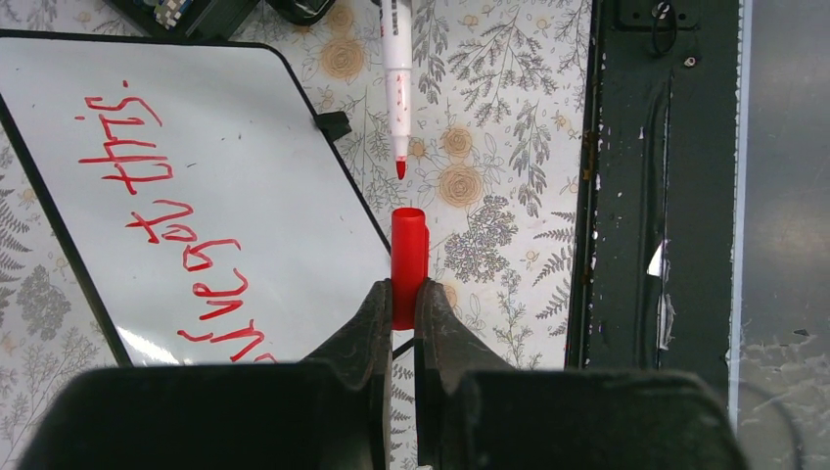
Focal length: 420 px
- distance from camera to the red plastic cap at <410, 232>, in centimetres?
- approx. 13.5 cm
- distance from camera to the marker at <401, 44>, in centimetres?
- approx. 13.1 cm
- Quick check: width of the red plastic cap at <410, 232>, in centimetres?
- approx. 1.2 cm
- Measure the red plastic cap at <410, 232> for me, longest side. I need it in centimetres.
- approx. 3.8 cm
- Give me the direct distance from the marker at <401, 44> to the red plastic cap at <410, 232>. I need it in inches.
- approx. 2.3 in
